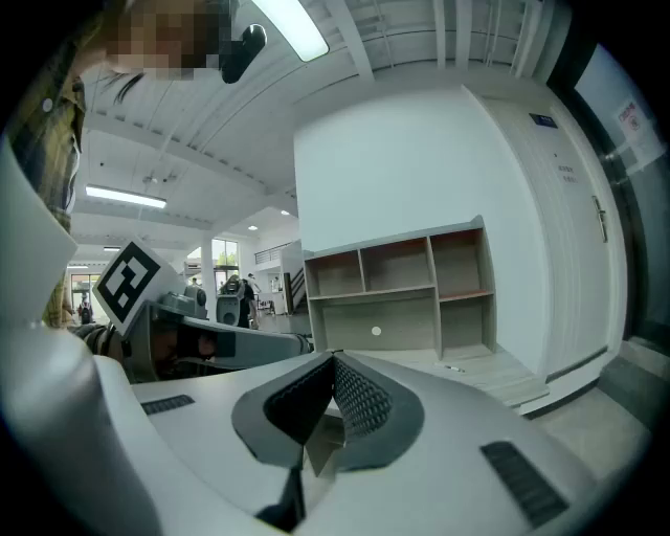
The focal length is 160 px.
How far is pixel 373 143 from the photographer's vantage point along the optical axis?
0.84 meters

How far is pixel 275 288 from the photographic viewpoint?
4.91 m

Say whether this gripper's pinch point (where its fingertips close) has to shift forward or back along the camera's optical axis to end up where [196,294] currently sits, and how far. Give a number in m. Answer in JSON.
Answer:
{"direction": "forward", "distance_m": 0.027}

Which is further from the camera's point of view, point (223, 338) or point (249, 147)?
point (249, 147)

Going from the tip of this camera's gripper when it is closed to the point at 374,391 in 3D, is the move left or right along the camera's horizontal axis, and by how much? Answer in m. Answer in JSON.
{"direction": "right", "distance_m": 0.025}

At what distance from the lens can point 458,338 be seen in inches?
25.80

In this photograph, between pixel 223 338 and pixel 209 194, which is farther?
pixel 209 194

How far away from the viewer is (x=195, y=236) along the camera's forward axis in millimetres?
3047

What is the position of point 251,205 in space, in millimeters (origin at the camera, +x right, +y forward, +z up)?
(-1565, 2610, 1231)

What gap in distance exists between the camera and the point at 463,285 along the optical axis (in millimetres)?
665

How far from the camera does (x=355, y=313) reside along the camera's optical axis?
2.871 ft

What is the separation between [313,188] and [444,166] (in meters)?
0.82

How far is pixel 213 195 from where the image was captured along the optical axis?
7.065ft

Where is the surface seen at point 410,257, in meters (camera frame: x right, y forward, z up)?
(0.386, 0.770, 0.077)

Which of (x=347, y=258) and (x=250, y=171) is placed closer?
(x=347, y=258)

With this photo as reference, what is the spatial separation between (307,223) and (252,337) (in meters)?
0.97

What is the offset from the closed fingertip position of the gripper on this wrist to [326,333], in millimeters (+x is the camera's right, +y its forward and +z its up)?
(-55, 833, -327)

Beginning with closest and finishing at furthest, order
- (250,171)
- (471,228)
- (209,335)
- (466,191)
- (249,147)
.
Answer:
(209,335), (471,228), (466,191), (249,147), (250,171)

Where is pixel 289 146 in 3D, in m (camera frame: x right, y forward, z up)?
(-0.587, 1.641, 1.588)

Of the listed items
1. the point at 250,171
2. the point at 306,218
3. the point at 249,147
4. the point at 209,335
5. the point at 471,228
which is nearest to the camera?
the point at 209,335

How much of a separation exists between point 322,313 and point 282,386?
2.985 ft

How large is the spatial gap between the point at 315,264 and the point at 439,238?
684 mm

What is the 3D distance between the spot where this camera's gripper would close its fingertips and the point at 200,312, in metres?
0.14

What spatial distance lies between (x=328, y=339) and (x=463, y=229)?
3.027 feet

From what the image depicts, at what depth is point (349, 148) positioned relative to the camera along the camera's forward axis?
89.8 cm

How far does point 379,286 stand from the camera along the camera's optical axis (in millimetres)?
832

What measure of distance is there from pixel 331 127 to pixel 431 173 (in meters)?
0.82
